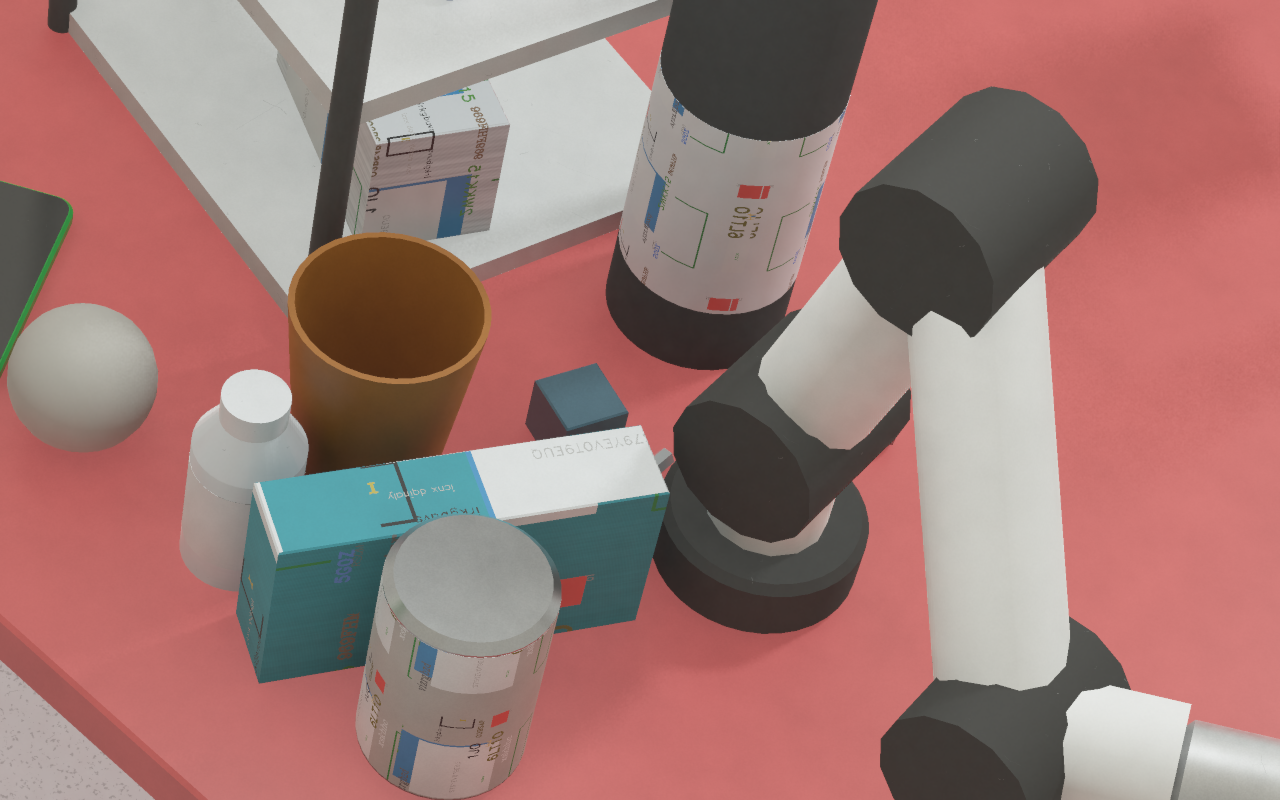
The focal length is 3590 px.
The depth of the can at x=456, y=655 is 1.44 m.
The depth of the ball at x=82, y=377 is 1.57 m.
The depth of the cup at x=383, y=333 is 1.61 m.
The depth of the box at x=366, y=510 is 1.50 m.
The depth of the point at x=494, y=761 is 1.51 m.
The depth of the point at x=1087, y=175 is 1.43 m.
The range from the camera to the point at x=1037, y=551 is 1.43 m.
